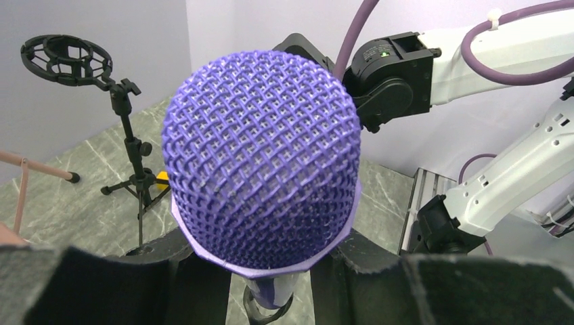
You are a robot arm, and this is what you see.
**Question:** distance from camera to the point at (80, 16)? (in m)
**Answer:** about 0.562 m

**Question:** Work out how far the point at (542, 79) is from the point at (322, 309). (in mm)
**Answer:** about 297 mm

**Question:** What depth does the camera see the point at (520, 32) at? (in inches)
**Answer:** about 9.6 in

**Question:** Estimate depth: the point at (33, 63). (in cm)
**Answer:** about 36.4 cm

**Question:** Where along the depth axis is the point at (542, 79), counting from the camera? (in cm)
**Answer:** about 25.5 cm

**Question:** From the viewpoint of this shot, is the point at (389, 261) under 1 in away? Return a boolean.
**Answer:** false

